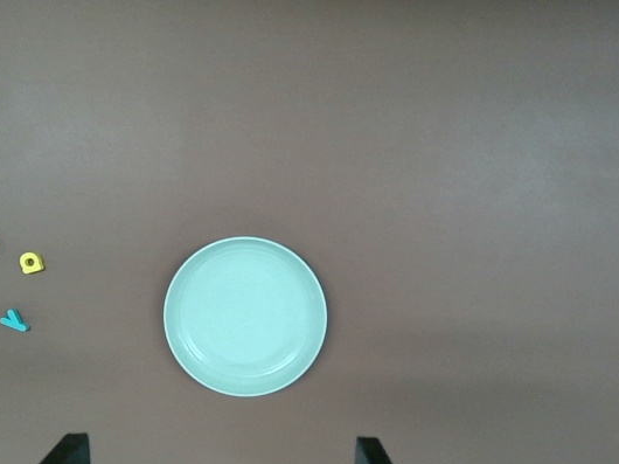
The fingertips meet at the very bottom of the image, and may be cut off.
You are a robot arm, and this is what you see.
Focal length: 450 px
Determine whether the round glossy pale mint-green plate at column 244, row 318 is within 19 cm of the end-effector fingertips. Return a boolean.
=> false
